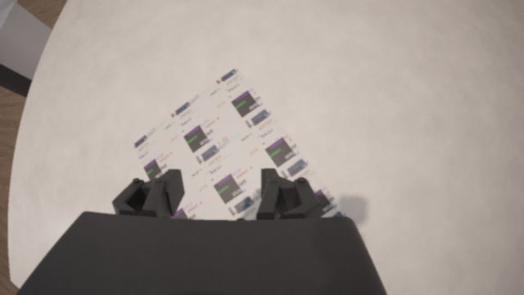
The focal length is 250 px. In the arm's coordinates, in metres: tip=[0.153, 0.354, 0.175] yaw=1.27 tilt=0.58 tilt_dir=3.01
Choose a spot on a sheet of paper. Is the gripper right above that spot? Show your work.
Sheet of paper: at (227, 152)
Spot straight below the gripper: (259, 189)
Offset right in the image ~ -0.044 m
Offset up in the image ~ 0.052 m
Image right, in the arm's axes = (cos(yaw), sin(yaw)) = (cos(1.27), sin(1.27)) = (0.296, 0.955)
Image up, in the arm's axes = (-sin(yaw), cos(yaw)) = (-0.955, 0.296)
Move = offset right * image right + offset up * image up = -0.044 * (0.296, 0.955) + 0.052 * (-0.955, 0.296) = (-0.063, -0.027) m
Target = tip + move = (0.153, 0.354) + (-0.063, -0.027) = (0.090, 0.327) m
Length of the move = sqrt((-0.063)**2 + (-0.027)**2) = 0.069 m
Lined up (within 0.02 m)? 0.069 >= 0.02, so no
